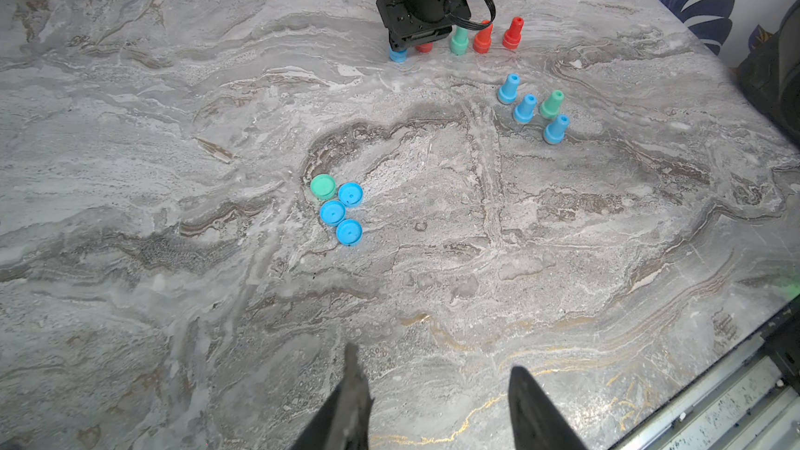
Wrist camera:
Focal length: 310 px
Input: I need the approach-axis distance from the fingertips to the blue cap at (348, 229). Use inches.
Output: 8.6 in
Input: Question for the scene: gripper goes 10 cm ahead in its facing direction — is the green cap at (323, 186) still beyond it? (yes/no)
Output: Yes
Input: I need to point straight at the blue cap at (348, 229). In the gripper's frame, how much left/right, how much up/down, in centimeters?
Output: 9.4 cm left, 7.6 cm down
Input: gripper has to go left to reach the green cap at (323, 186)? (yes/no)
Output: Yes
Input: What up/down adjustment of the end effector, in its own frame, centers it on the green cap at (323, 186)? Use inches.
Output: 1.8 in down
